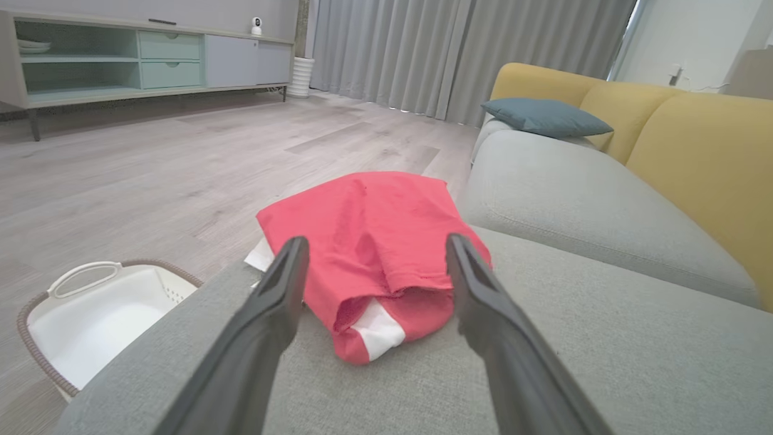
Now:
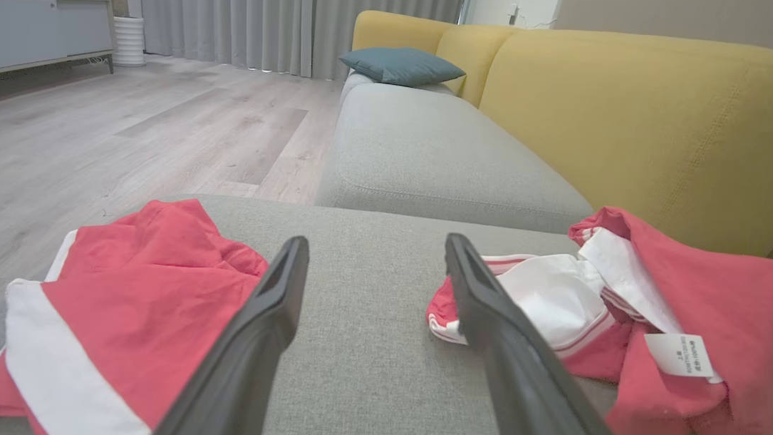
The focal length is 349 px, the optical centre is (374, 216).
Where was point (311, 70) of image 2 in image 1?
[446, 114]
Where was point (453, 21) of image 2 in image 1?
[602, 77]
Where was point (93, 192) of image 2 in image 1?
[268, 191]
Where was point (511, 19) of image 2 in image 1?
[673, 80]
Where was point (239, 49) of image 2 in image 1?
[384, 90]
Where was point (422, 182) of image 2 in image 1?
[567, 224]
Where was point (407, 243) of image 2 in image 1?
[561, 266]
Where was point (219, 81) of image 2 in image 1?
[365, 116]
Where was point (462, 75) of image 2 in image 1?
[609, 131]
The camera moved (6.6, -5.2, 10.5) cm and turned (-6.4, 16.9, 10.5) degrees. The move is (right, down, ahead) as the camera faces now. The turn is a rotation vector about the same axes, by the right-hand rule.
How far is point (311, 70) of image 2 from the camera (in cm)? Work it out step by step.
Match in image 1: (446, 114)
Lens distortion: small
Without the rotation = (446, 114) rotated by (6.4, -16.9, -10.5) degrees = (319, 69)
Disparity in x = 319 - 311 = 8 px, too small to triangulate
Estimated depth ≈ 355.9 cm
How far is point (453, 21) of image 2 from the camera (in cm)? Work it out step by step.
Match in image 1: (602, 77)
Lens distortion: small
Without the rotation = (602, 77) rotated by (6.4, -16.9, -10.5) degrees = (455, 22)
Disparity in x = 455 - 453 = 2 px, too small to triangulate
Estimated depth ≈ 336.2 cm
